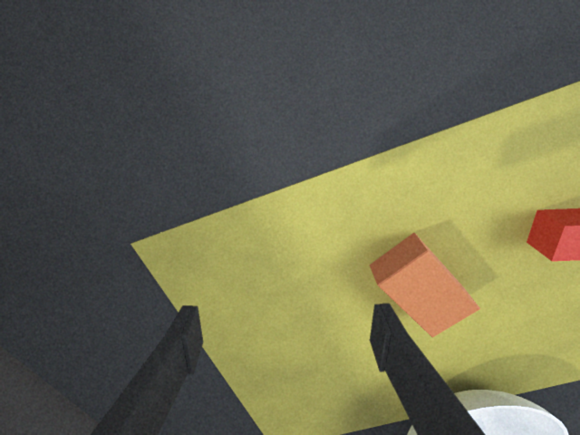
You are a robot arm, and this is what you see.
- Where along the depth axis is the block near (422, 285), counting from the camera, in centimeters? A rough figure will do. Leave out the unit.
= 25
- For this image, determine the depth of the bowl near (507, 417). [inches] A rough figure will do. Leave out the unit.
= 14
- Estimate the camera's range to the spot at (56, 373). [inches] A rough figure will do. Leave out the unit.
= 13
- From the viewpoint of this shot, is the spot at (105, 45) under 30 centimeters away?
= Yes
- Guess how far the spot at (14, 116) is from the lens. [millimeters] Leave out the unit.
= 219
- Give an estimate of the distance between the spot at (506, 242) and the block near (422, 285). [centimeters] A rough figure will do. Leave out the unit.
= 8
